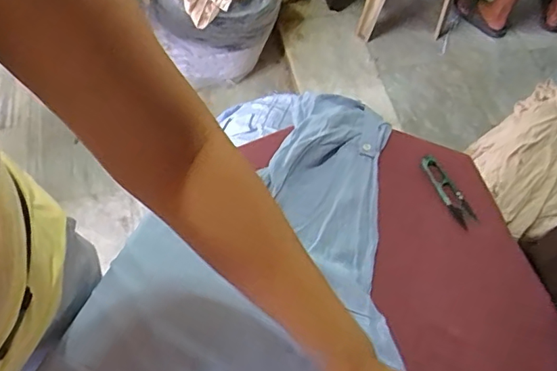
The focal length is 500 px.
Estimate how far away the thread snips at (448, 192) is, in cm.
60.5
